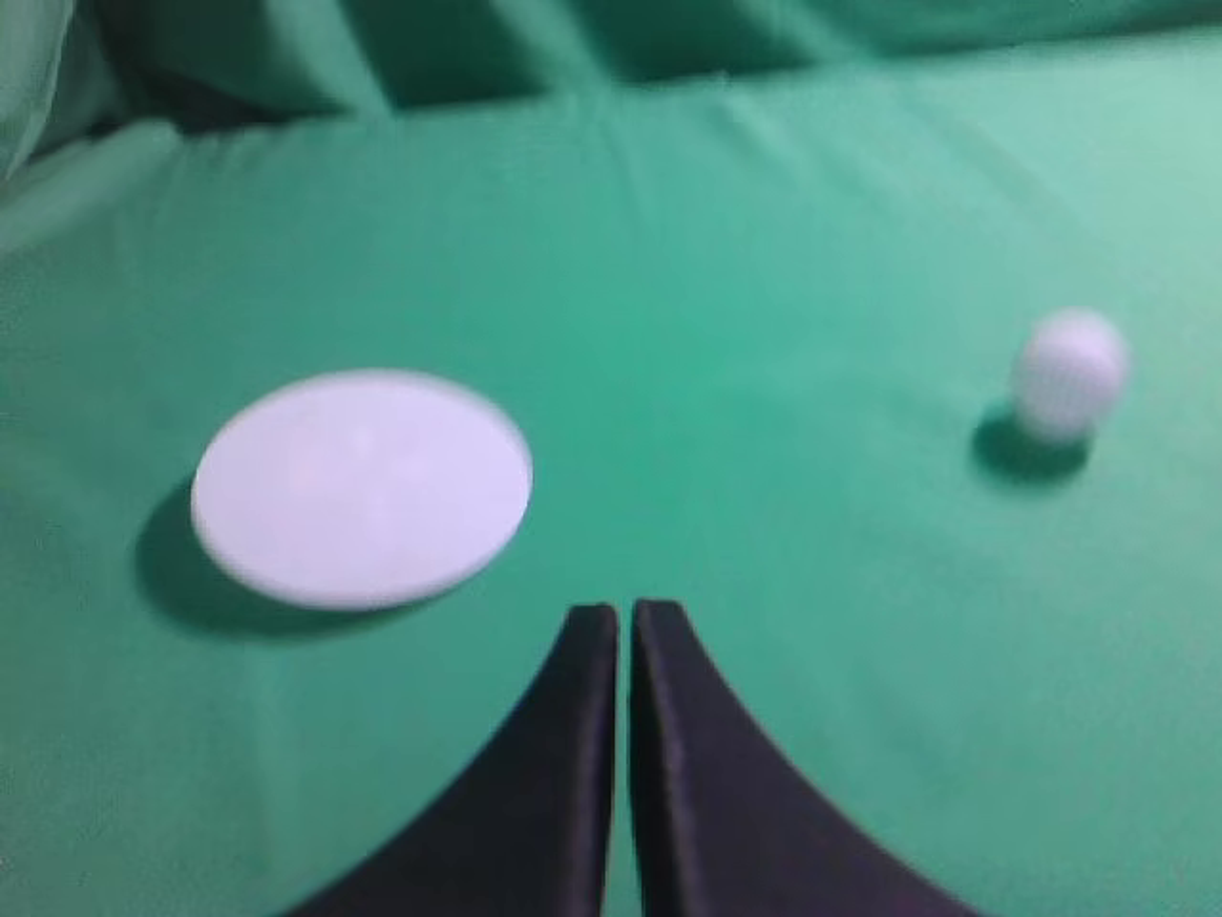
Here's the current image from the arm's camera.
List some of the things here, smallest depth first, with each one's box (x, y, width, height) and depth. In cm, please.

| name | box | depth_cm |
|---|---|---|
| white plate | [191, 371, 342, 240] | 34.3 |
| white ball | [1014, 309, 114, 136] | 35.5 |

